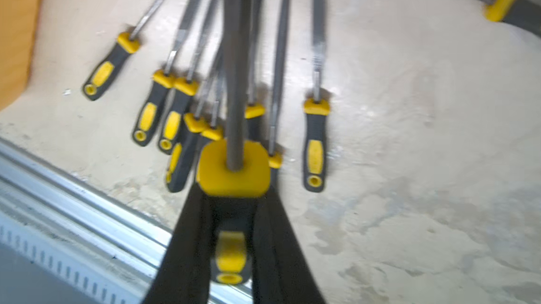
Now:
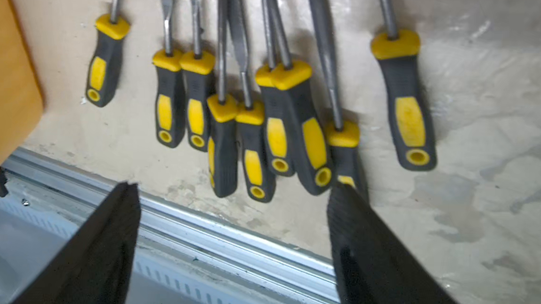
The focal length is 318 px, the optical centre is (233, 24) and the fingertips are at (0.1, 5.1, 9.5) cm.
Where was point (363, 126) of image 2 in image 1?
[285, 157]
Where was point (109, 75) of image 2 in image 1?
[110, 77]
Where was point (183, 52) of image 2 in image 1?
[176, 76]
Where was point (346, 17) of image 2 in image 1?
[292, 82]
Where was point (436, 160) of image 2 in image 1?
[324, 187]
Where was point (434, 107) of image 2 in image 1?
[330, 152]
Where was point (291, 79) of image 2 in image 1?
[250, 112]
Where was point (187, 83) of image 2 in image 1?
[173, 99]
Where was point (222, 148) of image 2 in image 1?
[185, 152]
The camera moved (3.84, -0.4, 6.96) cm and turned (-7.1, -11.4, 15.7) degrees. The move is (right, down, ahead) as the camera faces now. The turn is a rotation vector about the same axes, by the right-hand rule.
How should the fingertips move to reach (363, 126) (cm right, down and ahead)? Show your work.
Match in image 1: (285, 157)
Lens distortion: small, but non-square pixels can throw off triangulation
Depth ~ 15.2 cm
Right of the camera ~ 6.2 cm
Down from the camera ~ 4.6 cm
From the fingertips = (right, down, depth) - fingertips = (6.2, 4.6, 15.2) - (0.1, 5.1, 9.5) = (6.1, -0.5, 5.7) cm
Would closing now pinch that exact spot? no
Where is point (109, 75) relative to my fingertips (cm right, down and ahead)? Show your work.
Match in image 1: (110, 77)
Lens distortion: small
Corrected for the turn = (110, 77) rotated by (7.1, 11.4, -15.7) degrees = (191, 57)
Shift in x = 191 - 109 = 82 px
Pixels from centre = 191 - 233 = -42 px
Depth = (focal length * move right - pixels from centre * move ahead) / shift = (318 * 3.84 - (-42) * 6.96) / 82 = (1221.12 - (-292.32)) / 82 = 1513.44 / 82 = 18.5 cm
Right of the camera ~ -7.2 cm
Down from the camera ~ 2.8 cm
From the fingertips = (right, down, depth) - fingertips = (-7.2, 2.8, 18.5) - (0.1, 5.1, 9.5) = (-7.3, -2.3, 9.0) cm
Would closing now pinch that exact spot? no
